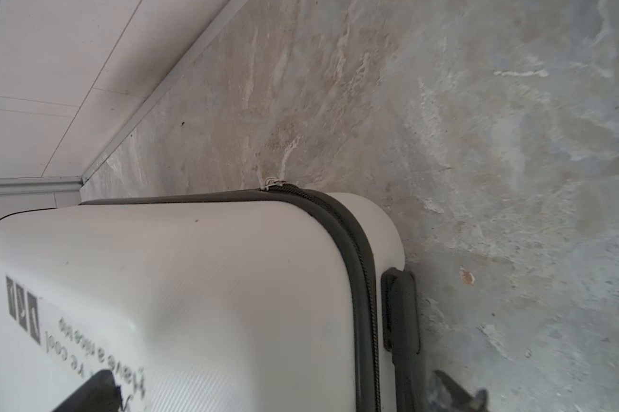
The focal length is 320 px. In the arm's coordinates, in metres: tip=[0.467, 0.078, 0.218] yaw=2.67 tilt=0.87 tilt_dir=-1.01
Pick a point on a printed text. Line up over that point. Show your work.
Printed text: at (100, 344)
Going straight down, the gripper lands at: (451, 267)
Error right in the picture ≈ -0.081 m
Error up in the picture ≈ -0.009 m
Picture right, in the arm's axes = (cos(yaw), sin(yaw)) = (cos(2.67), sin(2.67)) = (-0.891, 0.454)
Picture up, in the arm's axes = (-sin(yaw), cos(yaw)) = (-0.454, -0.891)
Move = error right × picture right + error up × picture up = -0.081 × (-0.891, 0.454) + (-0.009) × (-0.454, -0.891) = (0.076, -0.029) m
Goal = tip + move = (0.467, 0.078) + (0.076, -0.029) = (0.543, 0.049) m
Distance to move = √(0.076² + (-0.029)²) = 0.081 m
Lined up before the move (within 0.02 m)? 0.081 ≥ 0.02, so no
